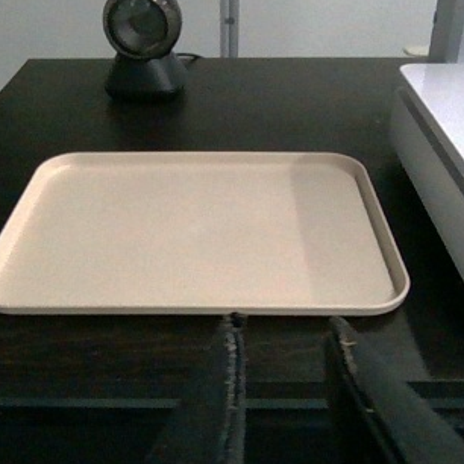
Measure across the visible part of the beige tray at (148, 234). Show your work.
True size ≈ 30.3 cm
Edge pixels: (0, 234), (390, 234)
Size in pixels = 390 − 0 = 390 px
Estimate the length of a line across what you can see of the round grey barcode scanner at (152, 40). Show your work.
True size ≈ 8.0 cm
Edge pixels: (110, 42), (178, 39)
Size in pixels = √((178 − 110)² + (42 − 39)²) = 68 px
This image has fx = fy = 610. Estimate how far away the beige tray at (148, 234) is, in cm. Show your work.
Distance = focal length × true size ÷ size in pixels = 610 × 30.3 ÷ 390 = 47.4 cm
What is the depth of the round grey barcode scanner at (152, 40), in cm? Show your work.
Distance = focal length × true size ÷ size in pixels = 610 × 8.0 ÷ 68 = 71.8 cm
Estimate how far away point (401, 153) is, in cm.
55.6
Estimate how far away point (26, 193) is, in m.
0.526
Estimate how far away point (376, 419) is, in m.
0.076
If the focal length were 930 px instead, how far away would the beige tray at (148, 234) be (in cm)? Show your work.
Distance = focal length × true size ÷ size in pixels = 930 × 30.3 ÷ 390 = 72.3 cm
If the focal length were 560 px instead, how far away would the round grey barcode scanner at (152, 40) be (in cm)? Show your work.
Distance = focal length × true size ÷ size in pixels = 560 × 8.0 ÷ 68 = 65.9 cm
